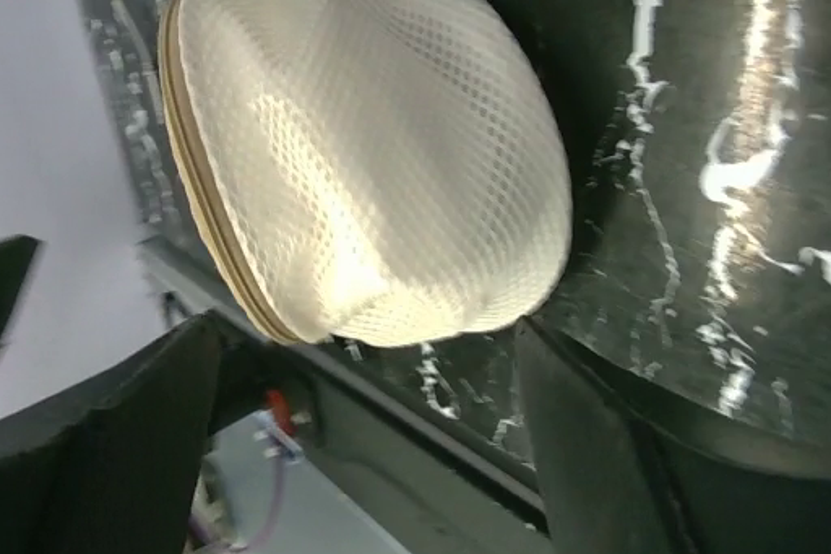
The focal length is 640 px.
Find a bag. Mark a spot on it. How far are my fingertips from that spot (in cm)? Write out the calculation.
Where the fingertips would meet: pixel (362, 330), depth ~ 14.9 cm
Bag: pixel (365, 138), depth ~ 21.1 cm
Ahead = object depth - fingertip depth = 21.1 - 14.9 = 6.2 cm
Right of the fingertips ~ 0.0 cm
Down from the fingertips ~ -5.5 cm
Distance = sqrt(ahead**2 + right**2 + down**2) = sqrt(6.2**2 + 0.0**2 + (-5.5)**2) = 8.3 cm
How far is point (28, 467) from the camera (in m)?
0.068
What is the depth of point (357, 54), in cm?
21.8
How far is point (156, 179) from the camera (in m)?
0.665
